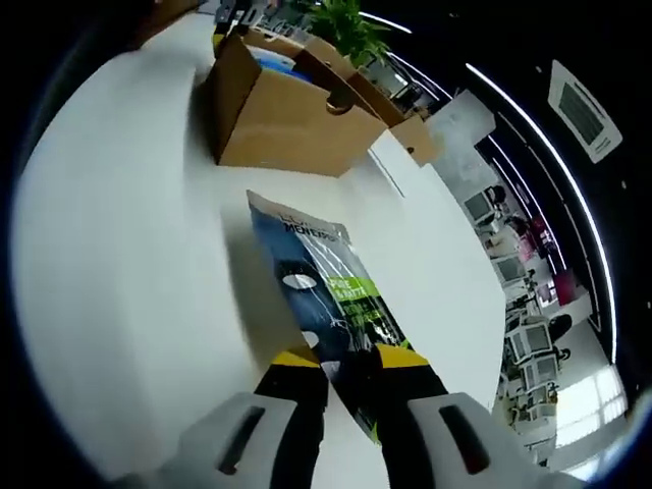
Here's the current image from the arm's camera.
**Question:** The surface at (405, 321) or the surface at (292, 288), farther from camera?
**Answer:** the surface at (405, 321)

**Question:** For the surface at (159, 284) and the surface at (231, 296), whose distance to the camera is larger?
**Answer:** the surface at (231, 296)

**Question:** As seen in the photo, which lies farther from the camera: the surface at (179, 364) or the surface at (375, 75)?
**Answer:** the surface at (375, 75)

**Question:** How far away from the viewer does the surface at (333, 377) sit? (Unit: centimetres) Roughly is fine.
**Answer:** ~8cm

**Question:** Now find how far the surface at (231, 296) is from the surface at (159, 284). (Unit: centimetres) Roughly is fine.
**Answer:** ~5cm

